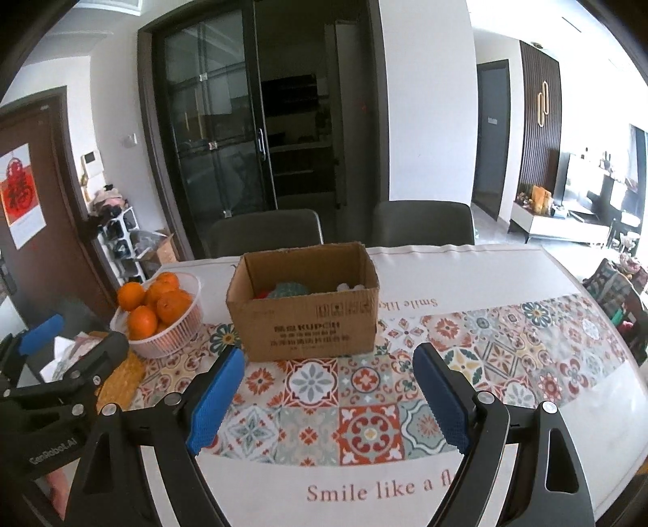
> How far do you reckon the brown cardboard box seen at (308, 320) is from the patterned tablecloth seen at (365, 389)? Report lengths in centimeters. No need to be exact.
15 centimetres.
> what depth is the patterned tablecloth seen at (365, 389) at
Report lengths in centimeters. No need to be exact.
38 centimetres.
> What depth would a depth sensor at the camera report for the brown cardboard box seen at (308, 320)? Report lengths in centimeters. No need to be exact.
38 centimetres.
